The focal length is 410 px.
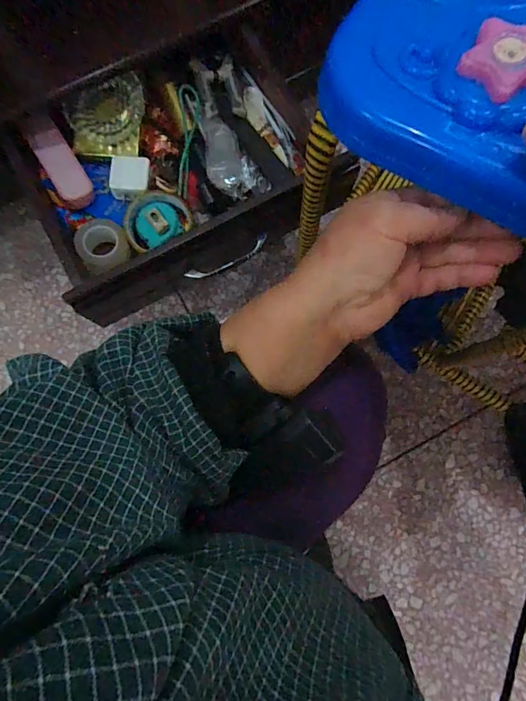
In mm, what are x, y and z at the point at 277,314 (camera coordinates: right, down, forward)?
(8, -19, 216)

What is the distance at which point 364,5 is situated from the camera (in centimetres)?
22.7

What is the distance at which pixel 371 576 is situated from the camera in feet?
2.008

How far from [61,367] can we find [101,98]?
0.474 meters

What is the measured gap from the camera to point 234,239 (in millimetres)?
546

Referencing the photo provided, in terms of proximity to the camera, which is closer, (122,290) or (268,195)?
(122,290)

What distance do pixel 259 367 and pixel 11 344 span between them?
2.024ft

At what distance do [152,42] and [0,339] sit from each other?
0.502 metres

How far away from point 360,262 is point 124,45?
1.635ft

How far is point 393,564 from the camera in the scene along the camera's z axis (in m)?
0.616

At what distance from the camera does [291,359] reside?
23.0 centimetres

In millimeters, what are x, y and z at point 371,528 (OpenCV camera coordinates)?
(163, 268, 624)

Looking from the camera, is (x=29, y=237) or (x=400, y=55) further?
(x=29, y=237)

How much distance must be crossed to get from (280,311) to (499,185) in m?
0.127

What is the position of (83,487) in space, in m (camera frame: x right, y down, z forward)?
(-0.071, 0.054, 0.164)

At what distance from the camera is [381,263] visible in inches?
8.56

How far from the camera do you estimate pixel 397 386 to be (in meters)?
0.656

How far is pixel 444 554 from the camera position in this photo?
61.8cm

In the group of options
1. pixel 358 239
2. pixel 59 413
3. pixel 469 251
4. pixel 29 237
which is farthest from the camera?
pixel 29 237

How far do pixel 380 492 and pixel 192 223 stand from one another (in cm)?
47.9

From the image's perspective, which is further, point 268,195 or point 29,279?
point 29,279

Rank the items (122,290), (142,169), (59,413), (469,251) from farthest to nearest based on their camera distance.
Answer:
(142,169) > (122,290) > (469,251) > (59,413)

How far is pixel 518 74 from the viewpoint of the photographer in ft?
0.631
